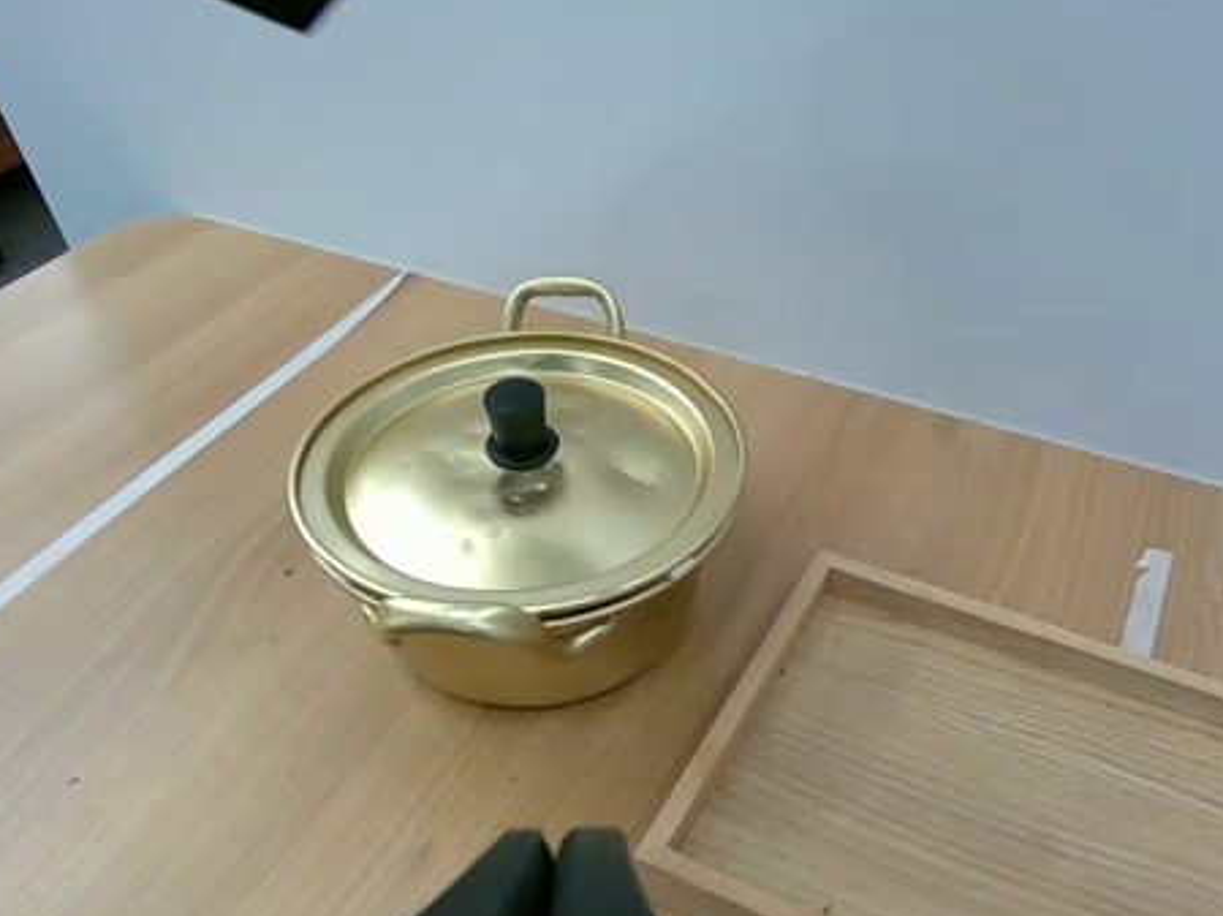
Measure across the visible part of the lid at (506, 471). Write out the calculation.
Real size ≈ 16.7 cm
Edges: (294, 471), (740, 471)
Apparent size = 740 − 294 = 446 px
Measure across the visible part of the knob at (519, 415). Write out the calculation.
Real size ≈ 3.3 cm
Edges: (515, 375), (525, 467)
Apparent size = √((525 − 515)² + (467 − 375)²) = 93 px
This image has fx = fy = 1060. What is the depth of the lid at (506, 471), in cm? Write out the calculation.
Depth = focal length × real size / apparent size = 1060 × 16.7 / 446 = 39.7 cm
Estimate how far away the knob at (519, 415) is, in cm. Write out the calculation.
Depth = focal length × real size / apparent size = 1060 × 3.3 / 93 = 37.6 cm
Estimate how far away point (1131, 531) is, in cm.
47.6
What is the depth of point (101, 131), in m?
0.689
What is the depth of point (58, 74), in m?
0.672
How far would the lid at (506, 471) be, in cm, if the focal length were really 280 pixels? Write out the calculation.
Depth = focal length × real size / apparent size = 280 × 16.7 / 446 = 10.5 cm
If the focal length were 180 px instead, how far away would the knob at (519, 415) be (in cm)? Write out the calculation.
Depth = focal length × real size / apparent size = 180 × 3.3 / 93 = 6.4 cm
